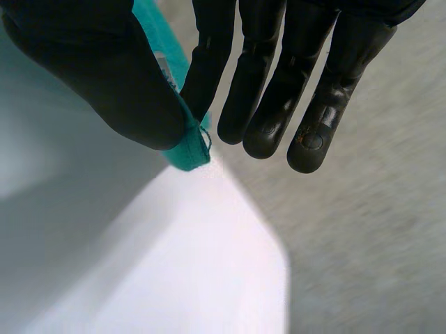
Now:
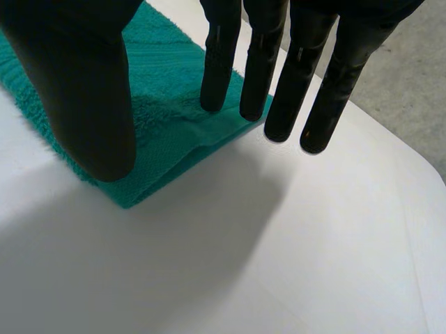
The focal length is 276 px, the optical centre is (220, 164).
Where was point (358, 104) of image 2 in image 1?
[245, 191]
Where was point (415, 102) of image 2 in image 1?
[285, 203]
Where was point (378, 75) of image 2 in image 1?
[264, 174]
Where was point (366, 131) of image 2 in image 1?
[239, 228]
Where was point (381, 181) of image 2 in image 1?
[223, 303]
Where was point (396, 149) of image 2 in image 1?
[258, 246]
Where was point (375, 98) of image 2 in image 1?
[258, 190]
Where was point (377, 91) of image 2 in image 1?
[261, 186]
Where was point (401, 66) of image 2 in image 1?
[282, 173]
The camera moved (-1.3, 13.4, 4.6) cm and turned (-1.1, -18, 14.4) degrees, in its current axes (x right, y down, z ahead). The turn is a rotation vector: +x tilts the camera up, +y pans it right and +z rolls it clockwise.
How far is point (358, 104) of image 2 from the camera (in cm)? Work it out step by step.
In image 1: (245, 191)
Lens distortion: small
With the camera's turn undone = (245, 191) rotated by (1.1, 18, -14.4) degrees = (343, 169)
Disparity in y = 169 - 104 = 65 px
Pixels from centre = 169 - 164 = 5 px
Depth = (focal length * move down - pixels from centre * move ahead) / disparity = (276 * 13.4 - 5 * 4.6) / 65 = (3698.4 - 23) / 65 = 3675.4 / 65 = 56.5 cm
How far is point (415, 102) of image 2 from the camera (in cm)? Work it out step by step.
In image 1: (285, 203)
Lens distortion: small
With the camera's turn undone = (285, 203) rotated by (1.1, 18, -14.4) degrees = (395, 171)
Disparity in y = 171 - 102 = 69 px
Pixels from centre = 171 - 164 = 7 px
Depth = (focal length * move down - pixels from centre * move ahead) / disparity = (276 * 13.4 - 7 * 4.6) / 69 = (3698.4 - 32.2) / 69 = 3666.2 / 69 = 53.1 cm
